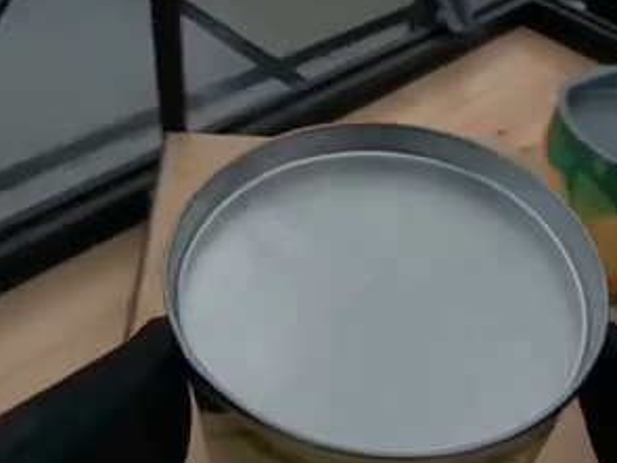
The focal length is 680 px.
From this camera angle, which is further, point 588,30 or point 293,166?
point 588,30

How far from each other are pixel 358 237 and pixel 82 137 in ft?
5.487

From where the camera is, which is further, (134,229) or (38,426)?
(134,229)

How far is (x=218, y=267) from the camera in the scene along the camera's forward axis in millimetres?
106

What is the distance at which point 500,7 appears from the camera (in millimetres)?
451

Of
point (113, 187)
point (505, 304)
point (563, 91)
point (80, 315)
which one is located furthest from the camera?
point (113, 187)

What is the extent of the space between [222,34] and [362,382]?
206.7cm

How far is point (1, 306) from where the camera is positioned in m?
0.266

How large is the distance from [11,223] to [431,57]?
0.255m

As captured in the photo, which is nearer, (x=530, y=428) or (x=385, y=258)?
(x=530, y=428)

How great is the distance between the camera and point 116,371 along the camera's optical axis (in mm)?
83

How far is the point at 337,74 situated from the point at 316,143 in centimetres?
25.7

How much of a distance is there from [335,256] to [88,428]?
50 millimetres

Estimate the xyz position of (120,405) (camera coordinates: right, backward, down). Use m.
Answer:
(-0.021, -0.075, 0.019)

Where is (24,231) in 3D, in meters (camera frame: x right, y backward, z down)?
(-0.114, -0.277, 0.000)

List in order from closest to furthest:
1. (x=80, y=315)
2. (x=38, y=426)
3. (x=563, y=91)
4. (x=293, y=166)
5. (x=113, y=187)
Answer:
1. (x=38, y=426)
2. (x=293, y=166)
3. (x=563, y=91)
4. (x=80, y=315)
5. (x=113, y=187)

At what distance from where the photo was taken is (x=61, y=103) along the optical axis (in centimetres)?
175.9

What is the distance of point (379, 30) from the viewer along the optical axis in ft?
7.146

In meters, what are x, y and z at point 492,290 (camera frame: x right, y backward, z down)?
(0.028, -0.103, 0.009)

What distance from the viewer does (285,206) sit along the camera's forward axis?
0.115 m

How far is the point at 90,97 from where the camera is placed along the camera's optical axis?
5.857 feet

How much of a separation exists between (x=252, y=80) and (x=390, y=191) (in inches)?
71.86

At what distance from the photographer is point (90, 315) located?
268 millimetres
